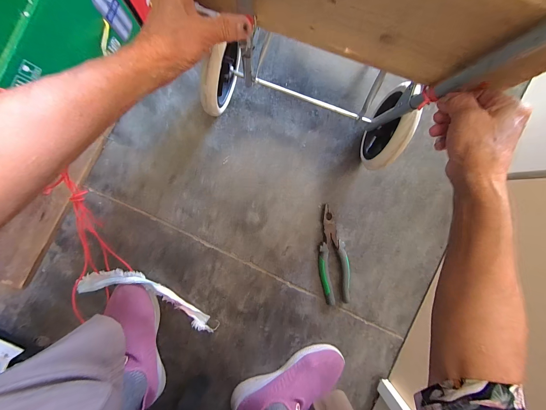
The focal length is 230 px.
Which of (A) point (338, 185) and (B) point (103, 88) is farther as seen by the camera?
(A) point (338, 185)

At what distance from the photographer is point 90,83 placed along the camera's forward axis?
0.176 m

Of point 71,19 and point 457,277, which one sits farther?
point 71,19

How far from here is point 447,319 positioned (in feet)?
0.798

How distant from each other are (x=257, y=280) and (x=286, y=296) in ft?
0.229

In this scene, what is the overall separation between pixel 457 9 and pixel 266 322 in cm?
52.8

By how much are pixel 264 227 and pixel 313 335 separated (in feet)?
0.843

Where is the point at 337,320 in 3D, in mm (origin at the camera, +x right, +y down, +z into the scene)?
(141, 251, 503)

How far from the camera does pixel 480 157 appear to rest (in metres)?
0.220

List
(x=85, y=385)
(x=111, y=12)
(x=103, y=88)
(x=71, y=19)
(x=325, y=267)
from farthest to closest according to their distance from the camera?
1. (x=325, y=267)
2. (x=111, y=12)
3. (x=71, y=19)
4. (x=85, y=385)
5. (x=103, y=88)

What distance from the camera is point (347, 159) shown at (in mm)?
486

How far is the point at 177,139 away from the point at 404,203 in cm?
49.6

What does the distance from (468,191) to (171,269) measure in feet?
1.586

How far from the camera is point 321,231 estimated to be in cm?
48.5

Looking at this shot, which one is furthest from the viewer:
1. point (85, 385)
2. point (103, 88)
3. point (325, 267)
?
point (325, 267)

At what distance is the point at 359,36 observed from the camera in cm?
23.7

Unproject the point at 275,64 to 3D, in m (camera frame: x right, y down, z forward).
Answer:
(0.005, -0.283, 0.466)

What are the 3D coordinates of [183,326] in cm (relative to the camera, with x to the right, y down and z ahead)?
(-18.6, 25.3, 48.2)

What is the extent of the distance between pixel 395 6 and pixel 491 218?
208 millimetres

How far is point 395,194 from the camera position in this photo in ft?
1.660

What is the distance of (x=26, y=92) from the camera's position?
0.154 meters

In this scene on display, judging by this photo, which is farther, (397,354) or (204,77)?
(397,354)

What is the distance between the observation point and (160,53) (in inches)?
8.15
